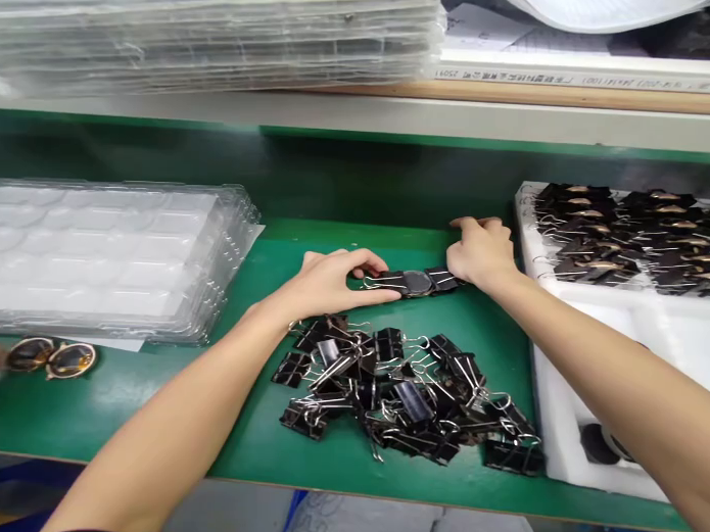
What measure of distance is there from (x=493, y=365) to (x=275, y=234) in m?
0.34

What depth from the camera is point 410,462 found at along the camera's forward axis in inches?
10.59

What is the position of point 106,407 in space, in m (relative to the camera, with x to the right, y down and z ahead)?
(-0.243, 0.183, 0.297)

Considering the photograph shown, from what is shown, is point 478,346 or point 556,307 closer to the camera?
point 556,307

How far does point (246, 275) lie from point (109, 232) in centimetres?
16.3

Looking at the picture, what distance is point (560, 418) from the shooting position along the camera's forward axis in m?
0.27

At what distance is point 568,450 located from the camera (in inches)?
9.80

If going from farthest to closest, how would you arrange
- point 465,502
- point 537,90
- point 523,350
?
point 523,350, point 465,502, point 537,90

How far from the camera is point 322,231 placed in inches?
17.87

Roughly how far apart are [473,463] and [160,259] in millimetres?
403

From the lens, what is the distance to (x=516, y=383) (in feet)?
1.04

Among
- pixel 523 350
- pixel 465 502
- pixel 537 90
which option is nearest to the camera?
pixel 537 90

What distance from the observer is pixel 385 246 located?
1.486 feet

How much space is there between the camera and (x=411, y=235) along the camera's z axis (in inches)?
18.42

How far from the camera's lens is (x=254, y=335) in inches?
10.99

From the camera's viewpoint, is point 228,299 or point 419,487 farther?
point 228,299

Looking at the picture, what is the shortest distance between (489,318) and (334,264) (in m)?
0.20

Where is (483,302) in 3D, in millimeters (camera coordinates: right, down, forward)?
(152, 57, 380)

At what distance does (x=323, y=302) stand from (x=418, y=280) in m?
0.12

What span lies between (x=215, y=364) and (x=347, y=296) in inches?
5.81

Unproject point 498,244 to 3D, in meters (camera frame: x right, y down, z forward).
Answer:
(0.165, -0.032, 0.377)

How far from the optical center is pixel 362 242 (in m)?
0.45
